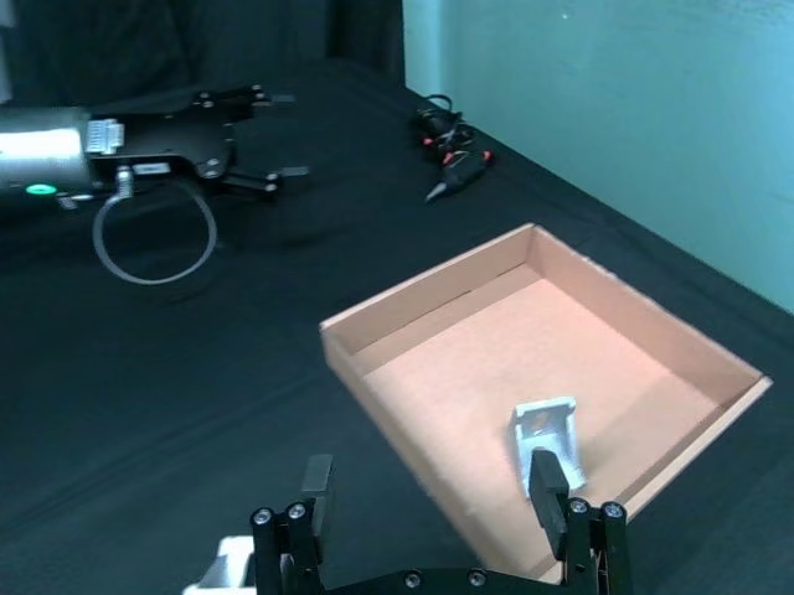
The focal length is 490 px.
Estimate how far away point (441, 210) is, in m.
0.493
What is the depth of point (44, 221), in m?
0.475
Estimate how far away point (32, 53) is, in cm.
69.3
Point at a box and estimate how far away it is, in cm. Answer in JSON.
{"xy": [519, 321], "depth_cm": 38.0}
